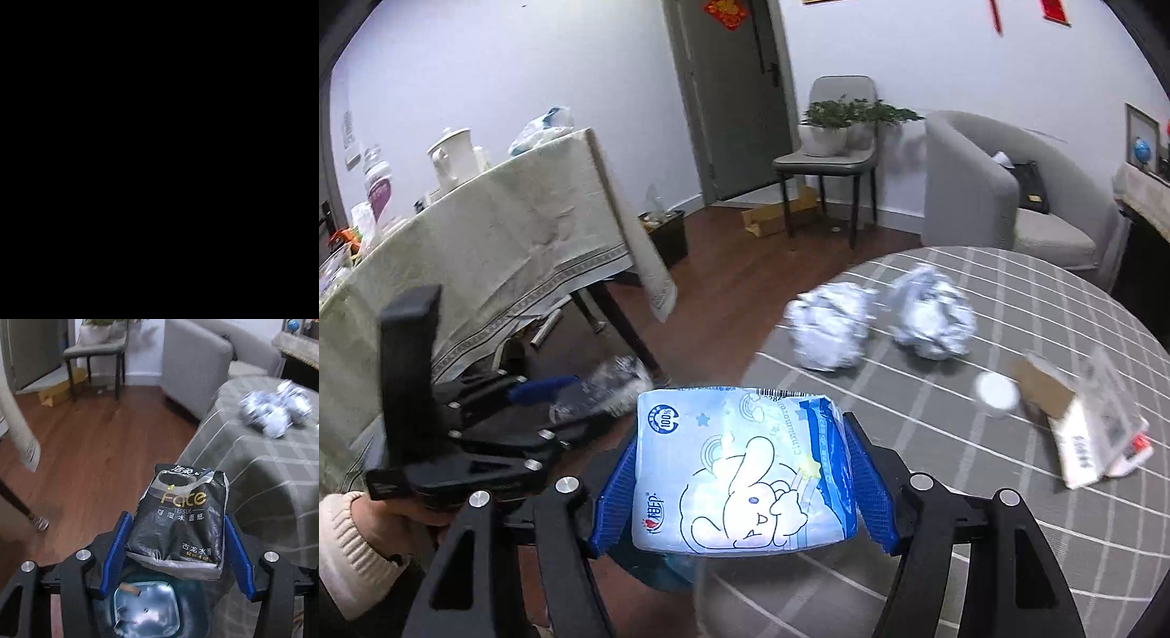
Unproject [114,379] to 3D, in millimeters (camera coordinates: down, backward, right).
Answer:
(-855, -1584, -410)

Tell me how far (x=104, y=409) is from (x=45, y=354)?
1568 millimetres

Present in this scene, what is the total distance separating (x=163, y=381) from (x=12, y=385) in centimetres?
172.1

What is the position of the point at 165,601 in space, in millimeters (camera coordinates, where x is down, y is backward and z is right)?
(371, -521, 11)

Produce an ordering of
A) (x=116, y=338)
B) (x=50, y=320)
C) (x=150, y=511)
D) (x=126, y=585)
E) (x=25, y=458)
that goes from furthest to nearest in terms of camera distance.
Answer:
(x=50, y=320)
(x=116, y=338)
(x=126, y=585)
(x=25, y=458)
(x=150, y=511)

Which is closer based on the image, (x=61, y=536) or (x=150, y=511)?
(x=150, y=511)

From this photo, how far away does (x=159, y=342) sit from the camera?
1369 millimetres

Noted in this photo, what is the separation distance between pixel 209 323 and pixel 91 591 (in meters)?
1.63

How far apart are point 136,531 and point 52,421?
1.37 metres

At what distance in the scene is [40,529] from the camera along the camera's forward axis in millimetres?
654

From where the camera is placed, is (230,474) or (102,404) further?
(102,404)

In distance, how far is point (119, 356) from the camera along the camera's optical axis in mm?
1079

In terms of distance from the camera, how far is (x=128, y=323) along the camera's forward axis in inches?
44.78

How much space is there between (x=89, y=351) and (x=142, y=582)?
124.2 centimetres

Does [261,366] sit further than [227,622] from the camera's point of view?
Yes

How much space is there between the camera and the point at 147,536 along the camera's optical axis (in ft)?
0.34

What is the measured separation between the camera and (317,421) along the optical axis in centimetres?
25.8

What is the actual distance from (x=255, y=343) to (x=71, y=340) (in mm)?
1485

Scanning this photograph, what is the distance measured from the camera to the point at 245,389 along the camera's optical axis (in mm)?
312

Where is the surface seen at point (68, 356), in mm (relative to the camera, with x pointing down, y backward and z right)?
(-763, -1017, -608)

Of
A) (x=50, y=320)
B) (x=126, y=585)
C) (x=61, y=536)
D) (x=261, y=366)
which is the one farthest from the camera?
(x=50, y=320)

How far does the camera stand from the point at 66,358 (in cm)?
103.0

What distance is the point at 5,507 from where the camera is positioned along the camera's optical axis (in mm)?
713
